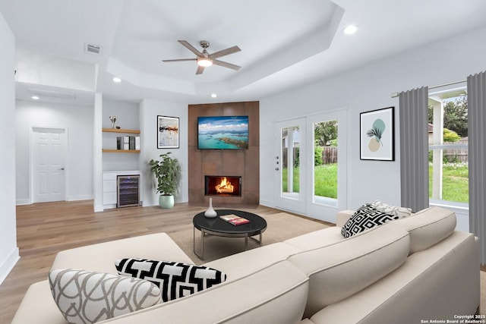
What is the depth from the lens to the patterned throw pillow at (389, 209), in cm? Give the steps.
Opposite edges: (370, 204), (411, 214)
Physical size parallel to the image plane: about 34.1 cm
Size in pixels = sqrt((411 - 370)^2 + (214 - 204)^2) = 42 px
Focal length: about 240 px
Distance = focal length * physical size / size in pixels = 240 * 34.1 / 42 = 194.9 cm
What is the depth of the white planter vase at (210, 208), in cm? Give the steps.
Opposite edges: (209, 197), (215, 217)
Physical size parallel to the image plane: about 25.2 cm
Size in pixels = sqrt((215 - 209)^2 + (217 - 197)^2) = 21 px
Distance = focal length * physical size / size in pixels = 240 * 25.2 / 21 = 288.0 cm
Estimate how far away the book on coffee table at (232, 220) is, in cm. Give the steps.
Opposite edges: (219, 216), (249, 222)
Physical size parallel to the image plane: about 35.7 cm
Size in pixels = sqrt((249 - 219)^2 + (222 - 216)^2) = 31 px
Distance = focal length * physical size / size in pixels = 240 * 35.7 / 31 = 276.4 cm
